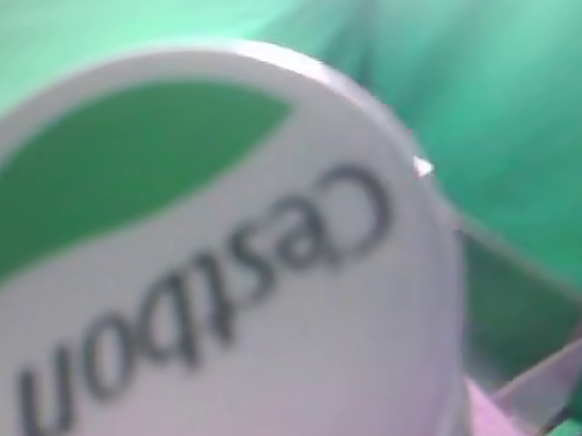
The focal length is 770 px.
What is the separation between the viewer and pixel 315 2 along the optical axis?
781 millimetres

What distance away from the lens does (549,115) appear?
2.333 ft

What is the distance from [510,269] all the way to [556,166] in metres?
0.162

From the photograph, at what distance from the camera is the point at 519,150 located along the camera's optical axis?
74.3cm

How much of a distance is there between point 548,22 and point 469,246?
0.215 metres

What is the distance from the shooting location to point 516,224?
2.529 feet

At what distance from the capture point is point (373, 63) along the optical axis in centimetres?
82.1

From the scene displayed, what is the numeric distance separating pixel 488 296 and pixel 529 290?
3.7 centimetres

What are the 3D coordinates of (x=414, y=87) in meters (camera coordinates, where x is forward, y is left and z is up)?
(0.798, -0.127, 0.135)

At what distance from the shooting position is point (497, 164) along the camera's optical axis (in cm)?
76.4

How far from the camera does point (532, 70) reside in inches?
27.88

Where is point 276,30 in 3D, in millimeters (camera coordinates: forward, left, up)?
(759, 15, 186)

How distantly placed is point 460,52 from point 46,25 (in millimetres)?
388

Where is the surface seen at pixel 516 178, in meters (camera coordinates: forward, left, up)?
(0.754, -0.217, 0.038)

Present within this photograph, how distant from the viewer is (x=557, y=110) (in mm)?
705

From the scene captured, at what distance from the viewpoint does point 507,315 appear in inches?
24.10
